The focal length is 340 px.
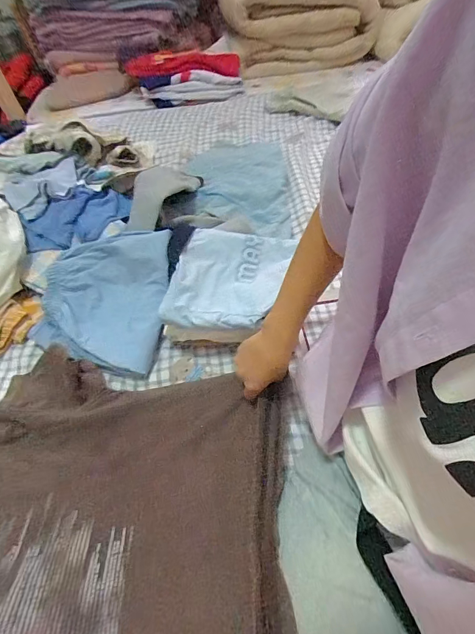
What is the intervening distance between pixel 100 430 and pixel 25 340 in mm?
228

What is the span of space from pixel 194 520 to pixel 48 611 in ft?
0.50

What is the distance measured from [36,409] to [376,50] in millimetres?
1500

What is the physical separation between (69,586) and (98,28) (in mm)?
1527

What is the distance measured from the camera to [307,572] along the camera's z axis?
0.978 feet

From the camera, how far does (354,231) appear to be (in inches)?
8.96

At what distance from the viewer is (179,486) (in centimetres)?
40.8

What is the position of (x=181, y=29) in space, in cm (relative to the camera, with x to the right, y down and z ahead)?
(-21.0, -107.2, 125.4)

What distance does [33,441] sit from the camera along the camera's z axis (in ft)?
1.46

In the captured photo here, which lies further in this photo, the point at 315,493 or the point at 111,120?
the point at 111,120

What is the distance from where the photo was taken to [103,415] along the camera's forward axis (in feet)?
1.50

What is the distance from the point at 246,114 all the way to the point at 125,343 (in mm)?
791

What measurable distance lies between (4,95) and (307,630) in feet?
5.16

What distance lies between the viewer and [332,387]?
0.30 m

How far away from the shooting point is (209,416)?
455 mm

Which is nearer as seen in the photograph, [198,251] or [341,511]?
[341,511]

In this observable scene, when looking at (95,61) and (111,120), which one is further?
(95,61)

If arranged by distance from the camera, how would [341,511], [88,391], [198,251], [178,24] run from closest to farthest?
[341,511] → [88,391] → [198,251] → [178,24]

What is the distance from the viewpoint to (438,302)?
0.16 meters

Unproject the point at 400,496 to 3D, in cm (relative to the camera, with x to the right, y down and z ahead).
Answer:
(12.5, 13.8, 26.7)

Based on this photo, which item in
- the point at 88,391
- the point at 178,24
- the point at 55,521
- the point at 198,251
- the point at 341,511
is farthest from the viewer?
the point at 178,24

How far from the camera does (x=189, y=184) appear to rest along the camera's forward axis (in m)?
0.71

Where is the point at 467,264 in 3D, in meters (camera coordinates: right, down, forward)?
(0.101, -0.023, 0.149)
